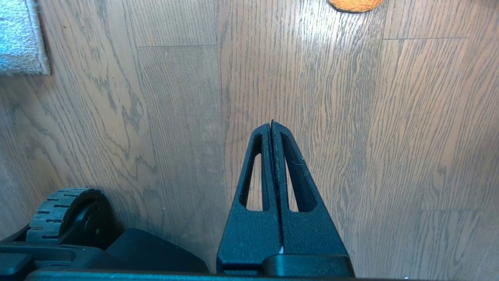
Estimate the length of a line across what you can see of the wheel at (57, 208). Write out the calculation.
Actual size ≈ 6.3 cm
Endpoints: (48, 196), (70, 226)
Size in pixels = sqrt((70 - 48)^2 + (226 - 196)^2) = 37 px
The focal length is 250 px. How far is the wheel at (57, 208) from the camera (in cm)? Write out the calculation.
Distance from the camera = focal length * actual size / size in pixels = 250 * 6.3 / 37 = 42.6 cm
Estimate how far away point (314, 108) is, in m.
0.422
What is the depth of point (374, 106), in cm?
41.7
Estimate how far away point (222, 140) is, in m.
0.450
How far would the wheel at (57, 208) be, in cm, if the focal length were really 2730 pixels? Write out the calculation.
Distance from the camera = focal length * actual size / size in pixels = 2730 * 6.3 / 37 = 464.8 cm
